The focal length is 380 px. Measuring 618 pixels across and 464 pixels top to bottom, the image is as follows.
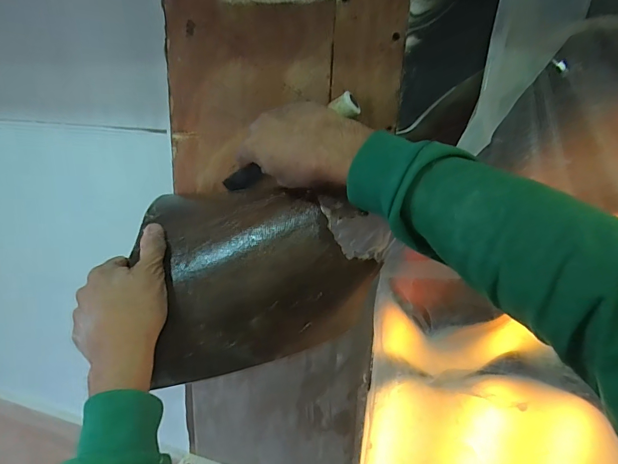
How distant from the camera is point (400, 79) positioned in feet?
1.393

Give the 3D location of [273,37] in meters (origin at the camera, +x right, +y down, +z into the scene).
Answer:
(-0.042, -0.229, 0.452)

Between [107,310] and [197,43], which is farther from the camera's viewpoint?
[197,43]

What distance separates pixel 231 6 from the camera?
458 mm

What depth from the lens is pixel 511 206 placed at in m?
0.256

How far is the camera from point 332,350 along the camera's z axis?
1.765 ft

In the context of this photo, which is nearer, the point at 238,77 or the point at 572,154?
the point at 572,154

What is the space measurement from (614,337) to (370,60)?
1.137 ft

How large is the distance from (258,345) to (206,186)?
236 mm

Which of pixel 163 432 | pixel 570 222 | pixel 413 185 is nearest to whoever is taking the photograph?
pixel 570 222

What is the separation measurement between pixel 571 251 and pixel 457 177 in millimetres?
88

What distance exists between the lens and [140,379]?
32.2 centimetres

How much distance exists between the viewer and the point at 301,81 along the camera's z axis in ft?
1.498

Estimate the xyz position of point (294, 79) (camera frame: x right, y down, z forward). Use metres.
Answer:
(-0.018, -0.183, 0.458)

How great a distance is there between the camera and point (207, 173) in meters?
0.525

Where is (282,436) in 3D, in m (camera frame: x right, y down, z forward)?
(-0.042, 0.324, 0.606)

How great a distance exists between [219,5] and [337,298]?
0.376 metres

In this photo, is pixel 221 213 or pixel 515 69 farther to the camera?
pixel 221 213

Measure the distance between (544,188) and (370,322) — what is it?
294 mm

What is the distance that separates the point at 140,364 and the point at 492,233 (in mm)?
296

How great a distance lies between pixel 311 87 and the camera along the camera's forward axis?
1.492 ft

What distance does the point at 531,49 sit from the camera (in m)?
0.367

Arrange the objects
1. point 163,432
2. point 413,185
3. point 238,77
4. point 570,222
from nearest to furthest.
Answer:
point 570,222 < point 413,185 < point 238,77 < point 163,432
